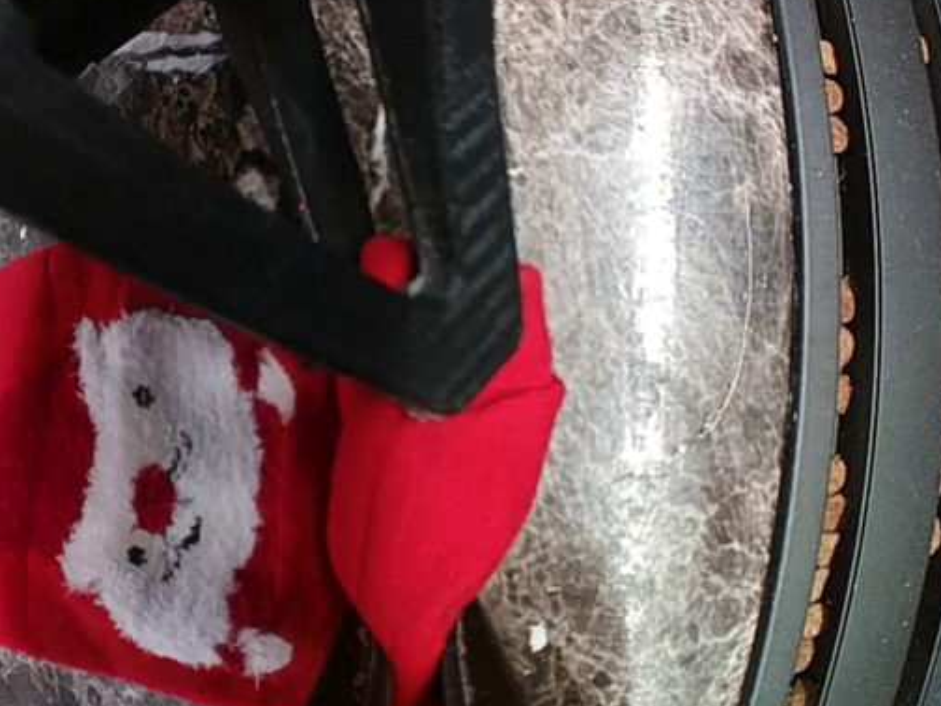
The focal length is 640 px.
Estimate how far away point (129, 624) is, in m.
0.097
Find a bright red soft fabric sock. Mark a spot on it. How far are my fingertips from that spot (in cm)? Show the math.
Where the fingertips would meet: at (414, 610), depth ≈ 9.0 cm
Bright red soft fabric sock: at (435, 495), depth ≈ 7.5 cm
Ahead = object depth - fingertip depth = 7.5 - 9.0 = -1.5 cm
Right of the fingertips ≈ 0.2 cm
Down from the fingertips ≈ -2.5 cm
Straight-line distance = sqrt(ahead^2 + right^2 + down^2) = sqrt((-1.5)^2 + 0.2^2 + (-2.5)^2) = 2.9 cm
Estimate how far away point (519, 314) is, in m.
0.080
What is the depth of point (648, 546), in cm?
9.8
